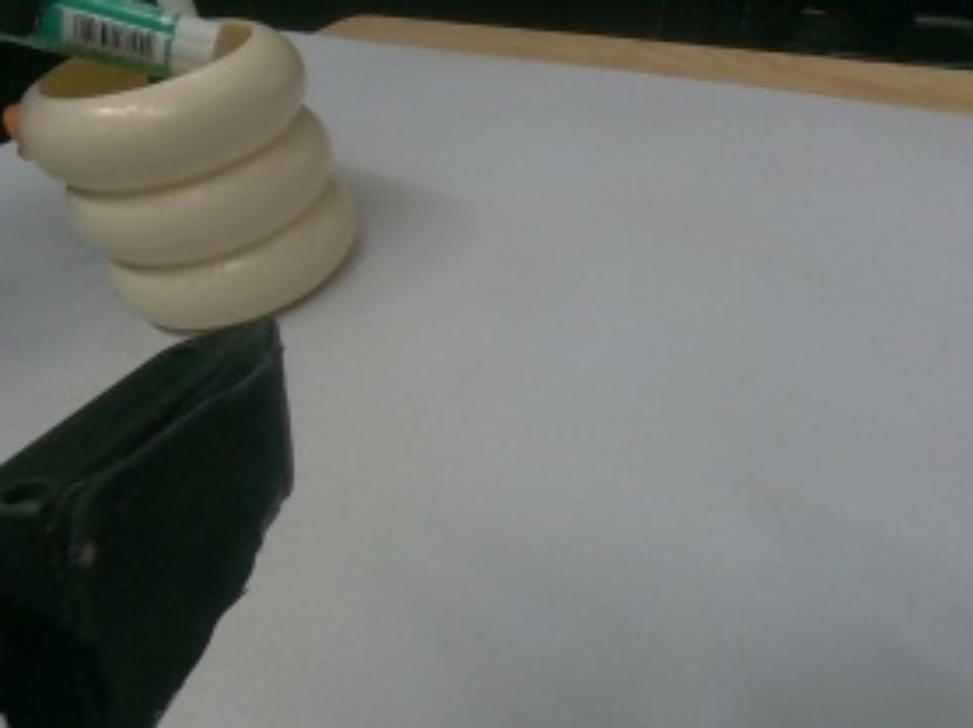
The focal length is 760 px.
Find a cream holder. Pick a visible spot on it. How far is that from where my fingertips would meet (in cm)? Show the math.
Where the fingertips would meet: pixel (640, 351), depth ≈ 11.2 cm
Cream holder: pixel (190, 162), depth ≈ 26.3 cm
Ahead = object depth − fingertip depth = 26.3 − 11.2 = 15.1 cm
Right of the fingertips ≈ -14.4 cm
Down from the fingertips ≈ -5.7 cm
Total distance = √(ahead² + right² + down²) = √(15.1² + (-14.4)² + (-5.7)²) = 21.6 cm
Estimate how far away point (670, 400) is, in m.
0.245
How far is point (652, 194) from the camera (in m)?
0.346
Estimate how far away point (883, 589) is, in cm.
18.6
